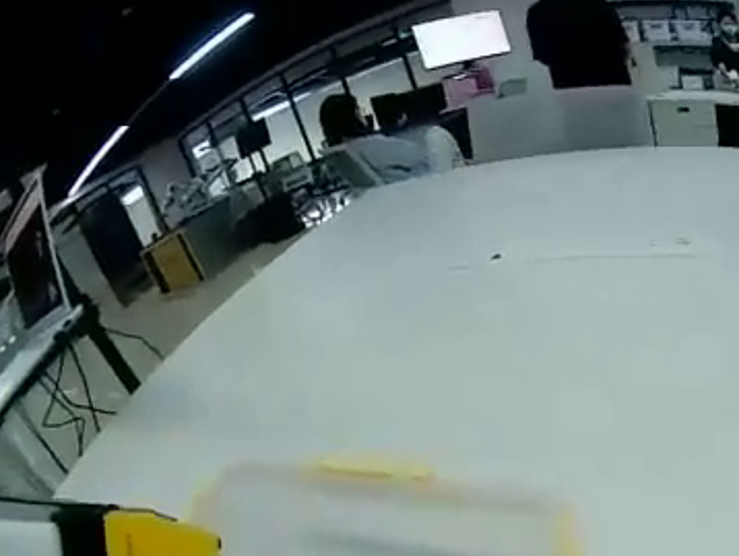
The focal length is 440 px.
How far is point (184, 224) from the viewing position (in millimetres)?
4688

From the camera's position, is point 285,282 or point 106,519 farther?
point 285,282

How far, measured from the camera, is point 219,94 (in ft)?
17.34

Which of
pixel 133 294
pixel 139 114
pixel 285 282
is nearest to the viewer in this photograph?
pixel 285 282

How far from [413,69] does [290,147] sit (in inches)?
71.09

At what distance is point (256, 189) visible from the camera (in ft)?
17.24

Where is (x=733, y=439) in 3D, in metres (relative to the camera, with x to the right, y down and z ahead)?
(0.201, 0.078, 0.167)

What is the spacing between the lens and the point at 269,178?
522.5cm

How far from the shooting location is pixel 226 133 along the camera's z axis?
5.57 meters

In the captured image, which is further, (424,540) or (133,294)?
(133,294)

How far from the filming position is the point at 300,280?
702mm

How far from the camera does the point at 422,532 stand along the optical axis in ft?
0.61

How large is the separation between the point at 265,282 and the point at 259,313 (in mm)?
152

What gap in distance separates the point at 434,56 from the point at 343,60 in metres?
2.79

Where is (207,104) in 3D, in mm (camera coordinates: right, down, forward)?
(-2250, -2463, 5375)

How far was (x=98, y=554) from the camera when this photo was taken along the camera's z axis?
103 mm

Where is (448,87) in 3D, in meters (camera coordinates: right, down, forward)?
(0.465, -1.324, 2.757)

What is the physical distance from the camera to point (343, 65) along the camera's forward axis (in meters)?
5.01

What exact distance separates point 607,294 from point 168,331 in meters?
3.96

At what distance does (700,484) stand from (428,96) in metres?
4.61

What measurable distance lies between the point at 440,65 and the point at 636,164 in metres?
2.25

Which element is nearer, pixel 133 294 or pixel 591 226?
pixel 591 226

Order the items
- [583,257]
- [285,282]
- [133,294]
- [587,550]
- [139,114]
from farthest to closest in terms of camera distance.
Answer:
[133,294] > [139,114] > [285,282] > [583,257] > [587,550]
